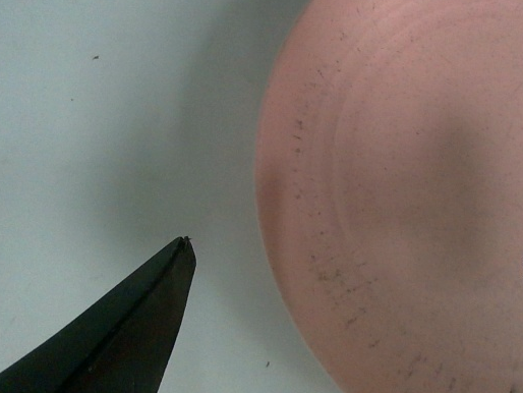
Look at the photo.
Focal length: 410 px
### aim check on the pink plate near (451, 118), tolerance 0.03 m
No.

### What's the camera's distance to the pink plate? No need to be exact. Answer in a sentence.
Along the camera's viewing axis, the pink plate is 0.18 m out.

